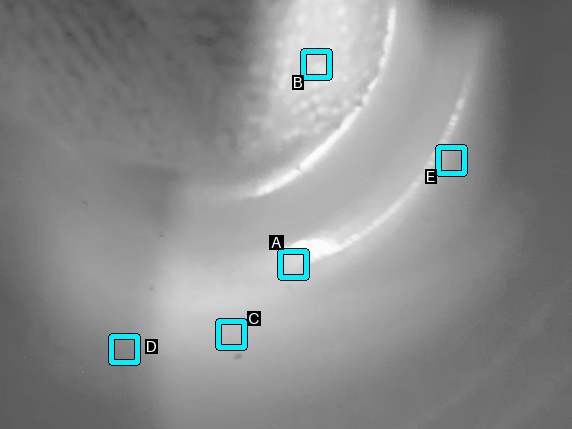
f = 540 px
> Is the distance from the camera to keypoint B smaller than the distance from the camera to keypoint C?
Yes.
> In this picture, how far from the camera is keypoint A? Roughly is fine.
Around 12 centimeters.
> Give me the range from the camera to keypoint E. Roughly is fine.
The depth is 12 centimeters.
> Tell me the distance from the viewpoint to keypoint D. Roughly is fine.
Somewhere near 10 centimeters.
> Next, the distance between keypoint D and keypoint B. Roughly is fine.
Straight line: 6 centimeters.
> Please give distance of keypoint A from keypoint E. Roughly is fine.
The distance is about 4 centimeters.
